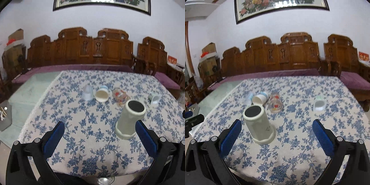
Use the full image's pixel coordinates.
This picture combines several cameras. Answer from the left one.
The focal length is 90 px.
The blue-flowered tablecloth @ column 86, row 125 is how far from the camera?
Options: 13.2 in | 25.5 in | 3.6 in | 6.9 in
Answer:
13.2 in
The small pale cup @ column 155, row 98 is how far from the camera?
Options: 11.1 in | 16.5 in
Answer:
16.5 in
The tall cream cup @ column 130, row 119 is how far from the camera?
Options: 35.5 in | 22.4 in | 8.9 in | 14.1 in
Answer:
8.9 in
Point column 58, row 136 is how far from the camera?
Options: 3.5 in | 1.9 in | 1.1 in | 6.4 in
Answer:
3.5 in
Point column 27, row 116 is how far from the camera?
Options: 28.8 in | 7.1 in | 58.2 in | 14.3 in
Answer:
14.3 in
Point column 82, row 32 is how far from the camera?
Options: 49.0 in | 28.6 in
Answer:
49.0 in
